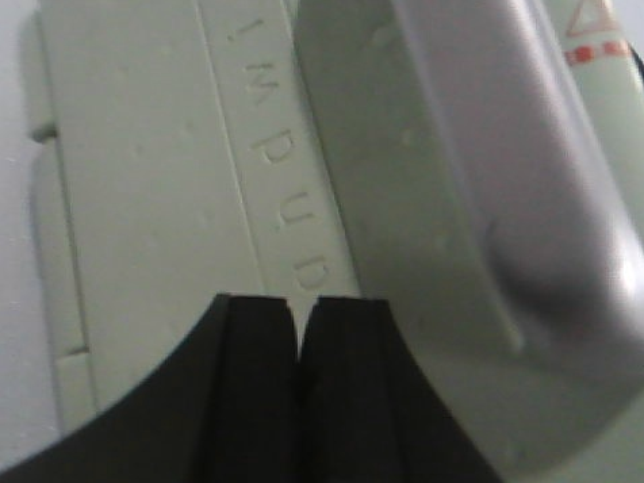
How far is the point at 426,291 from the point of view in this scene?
0.138m

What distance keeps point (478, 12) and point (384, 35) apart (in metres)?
0.027

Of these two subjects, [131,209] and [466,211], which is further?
[131,209]

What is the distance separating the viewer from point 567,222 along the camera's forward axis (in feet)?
0.347

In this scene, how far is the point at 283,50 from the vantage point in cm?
16.1

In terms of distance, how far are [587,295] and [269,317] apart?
0.164 feet

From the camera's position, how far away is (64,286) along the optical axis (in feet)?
0.773

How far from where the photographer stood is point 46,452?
0.237 feet

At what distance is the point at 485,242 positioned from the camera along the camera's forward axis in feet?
0.373

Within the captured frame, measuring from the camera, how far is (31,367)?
0.929 feet

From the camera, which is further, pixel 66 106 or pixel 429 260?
pixel 66 106

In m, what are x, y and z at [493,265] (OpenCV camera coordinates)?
(0.029, 0.004, 0.114)

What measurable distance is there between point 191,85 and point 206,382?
0.114 metres

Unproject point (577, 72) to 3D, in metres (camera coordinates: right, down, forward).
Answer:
(0.050, -0.033, 0.131)

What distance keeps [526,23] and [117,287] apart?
0.147 m

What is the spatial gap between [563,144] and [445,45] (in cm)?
2.6

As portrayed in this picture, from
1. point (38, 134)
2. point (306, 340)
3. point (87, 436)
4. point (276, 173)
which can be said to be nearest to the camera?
point (87, 436)

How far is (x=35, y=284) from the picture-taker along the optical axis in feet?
0.958

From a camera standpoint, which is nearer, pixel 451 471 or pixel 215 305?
pixel 451 471

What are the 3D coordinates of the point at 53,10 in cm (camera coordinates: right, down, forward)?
(-9.3, -8.0, 22.4)

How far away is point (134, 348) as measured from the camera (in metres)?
0.203

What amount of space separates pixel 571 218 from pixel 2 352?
250 mm

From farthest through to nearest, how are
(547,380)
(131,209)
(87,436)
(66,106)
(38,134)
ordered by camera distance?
(38,134)
(66,106)
(131,209)
(547,380)
(87,436)
